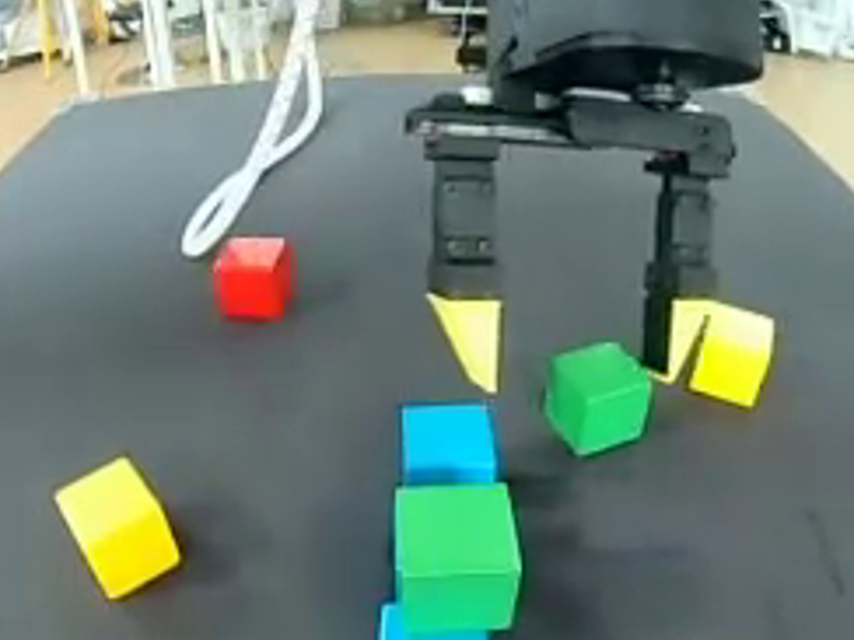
If this picture were rotated 180 degrees, would the green cube seen at x=453, y=529 end up to the left or right of the yellow cube seen at x=110, y=508?
A) left
B) right
A
Imagine showing someone this image flipped left-to-right; which object would they see farther left, the yellow cube seen at x=110, y=508 or the green cube seen at x=453, y=529?
A) the green cube
B) the yellow cube
A
